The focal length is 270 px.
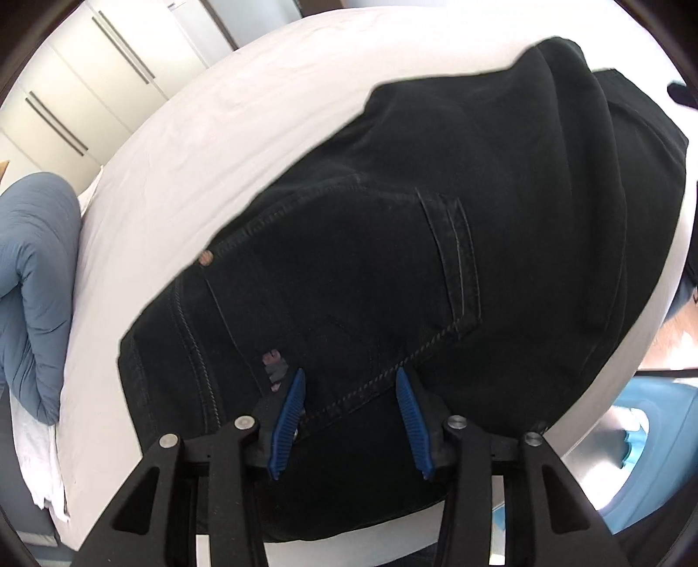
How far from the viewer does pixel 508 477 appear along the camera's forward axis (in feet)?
0.21

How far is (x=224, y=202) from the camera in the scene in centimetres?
30.5

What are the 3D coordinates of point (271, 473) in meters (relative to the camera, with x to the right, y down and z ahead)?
(-0.023, 0.053, 0.066)

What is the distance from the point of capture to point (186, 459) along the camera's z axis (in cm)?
6.5

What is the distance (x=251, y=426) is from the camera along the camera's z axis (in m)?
0.08

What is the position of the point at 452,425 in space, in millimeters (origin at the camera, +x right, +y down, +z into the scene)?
(35, 43, 79)

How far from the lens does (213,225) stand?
29.6 cm

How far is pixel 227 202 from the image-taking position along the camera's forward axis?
0.30 meters

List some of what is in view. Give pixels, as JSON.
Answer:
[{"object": "bed", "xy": [209, 144]}]

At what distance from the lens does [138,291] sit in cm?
30.8

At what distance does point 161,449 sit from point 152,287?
0.32 meters

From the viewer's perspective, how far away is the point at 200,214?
1.032ft
